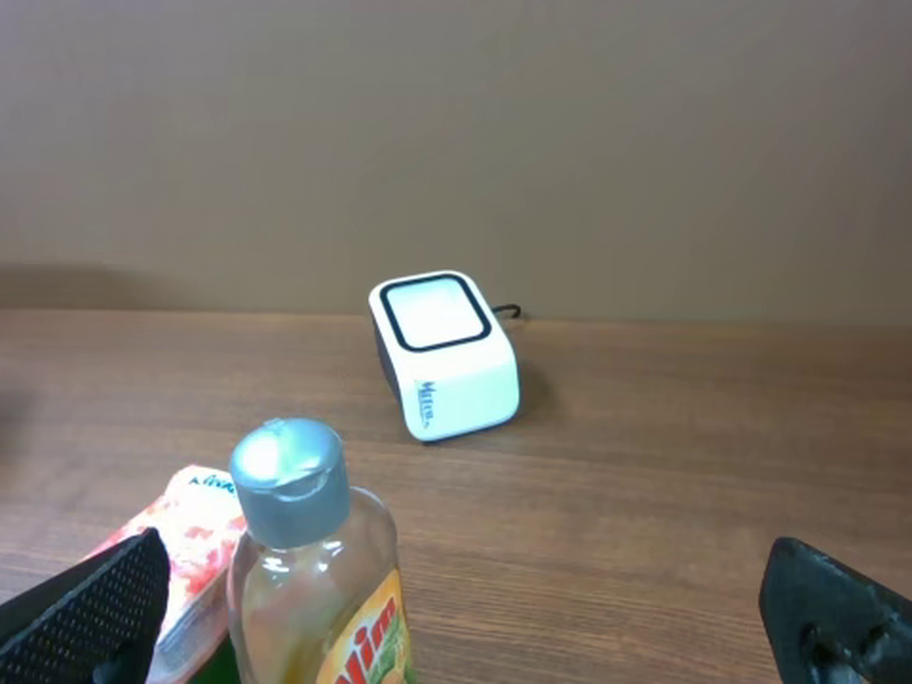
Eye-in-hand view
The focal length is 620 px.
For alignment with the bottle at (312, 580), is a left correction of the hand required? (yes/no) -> yes
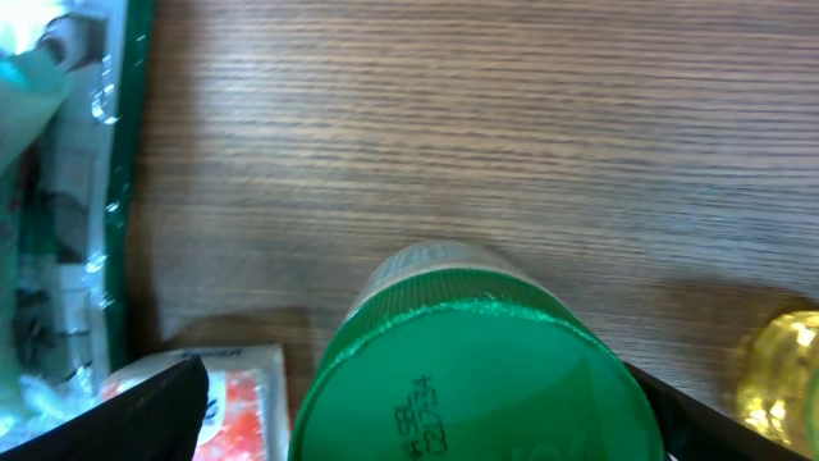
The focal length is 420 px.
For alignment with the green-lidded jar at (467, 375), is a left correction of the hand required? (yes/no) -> no
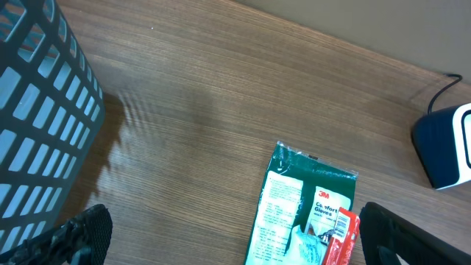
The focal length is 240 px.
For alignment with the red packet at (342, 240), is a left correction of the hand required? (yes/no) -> no
